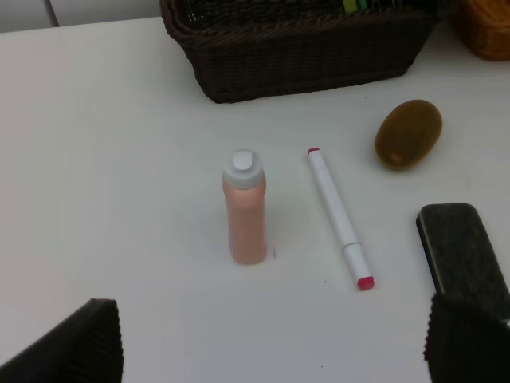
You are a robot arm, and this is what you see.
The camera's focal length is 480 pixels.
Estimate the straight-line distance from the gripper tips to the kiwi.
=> Approx. 376 millimeters
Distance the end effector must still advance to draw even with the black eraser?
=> Approx. 256 millimeters
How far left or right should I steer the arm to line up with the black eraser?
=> Right: 170 millimeters
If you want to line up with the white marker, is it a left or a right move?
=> Right
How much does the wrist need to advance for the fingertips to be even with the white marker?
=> Approx. 298 millimeters
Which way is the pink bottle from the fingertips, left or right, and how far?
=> Left: 12 millimeters
